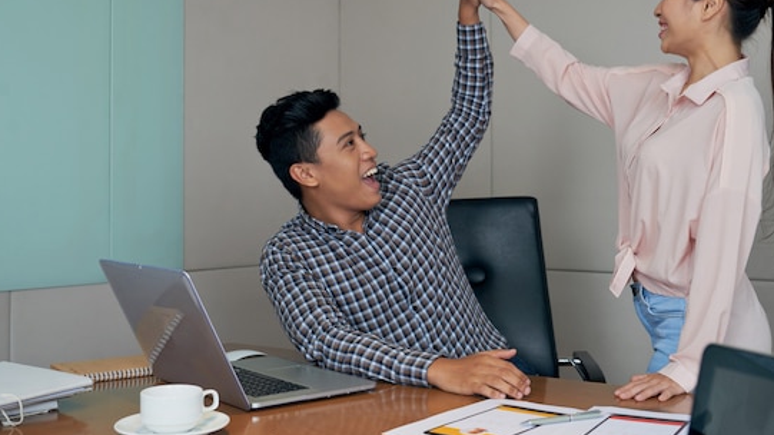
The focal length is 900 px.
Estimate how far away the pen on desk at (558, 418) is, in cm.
160.1
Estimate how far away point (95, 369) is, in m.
2.123
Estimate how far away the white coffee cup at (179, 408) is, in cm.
149.8
